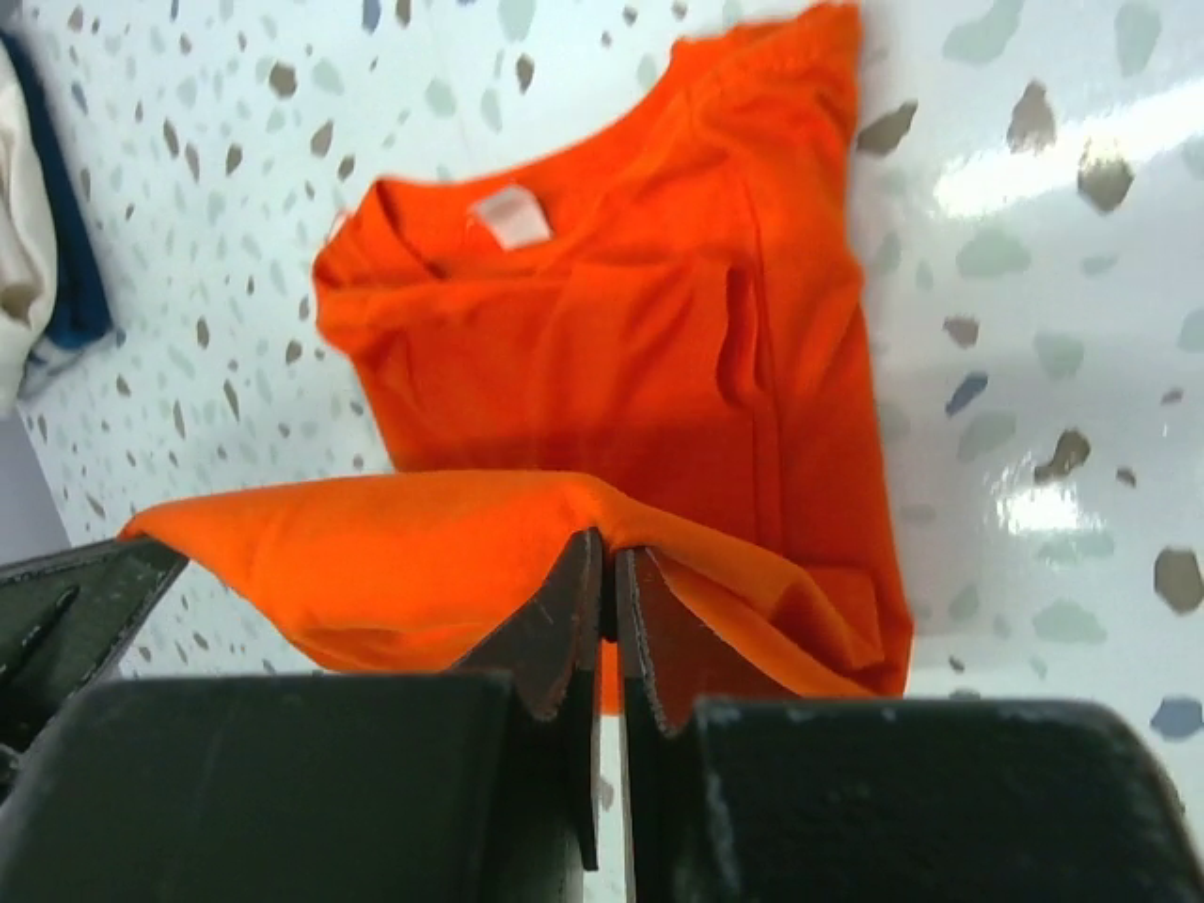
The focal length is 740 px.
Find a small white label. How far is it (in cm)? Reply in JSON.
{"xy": [512, 215], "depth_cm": 29.6}
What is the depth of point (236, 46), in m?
0.372
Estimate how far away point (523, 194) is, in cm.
29.1
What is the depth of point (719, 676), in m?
0.080
